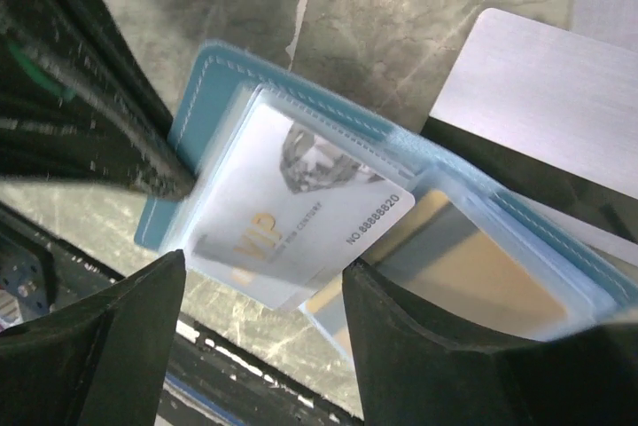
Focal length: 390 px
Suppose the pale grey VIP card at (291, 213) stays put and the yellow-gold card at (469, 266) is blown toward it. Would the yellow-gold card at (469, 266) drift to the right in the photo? no
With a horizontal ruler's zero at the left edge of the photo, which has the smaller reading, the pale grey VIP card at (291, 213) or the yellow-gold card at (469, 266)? the pale grey VIP card
